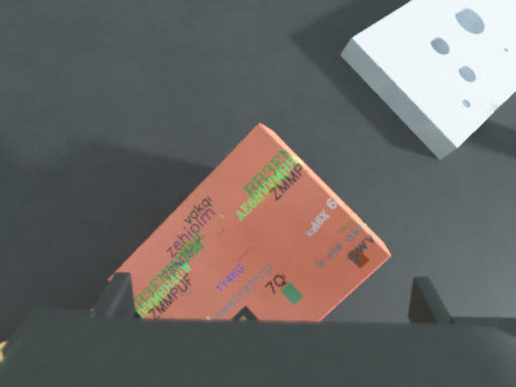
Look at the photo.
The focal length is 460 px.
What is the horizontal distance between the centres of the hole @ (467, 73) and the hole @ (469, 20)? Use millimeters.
61

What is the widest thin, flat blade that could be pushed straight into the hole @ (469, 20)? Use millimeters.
29

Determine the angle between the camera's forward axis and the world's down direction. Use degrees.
29

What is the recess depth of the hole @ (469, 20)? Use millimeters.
10

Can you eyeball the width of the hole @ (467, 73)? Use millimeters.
16

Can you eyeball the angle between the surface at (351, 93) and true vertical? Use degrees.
90

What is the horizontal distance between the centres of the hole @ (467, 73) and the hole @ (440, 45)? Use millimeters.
31

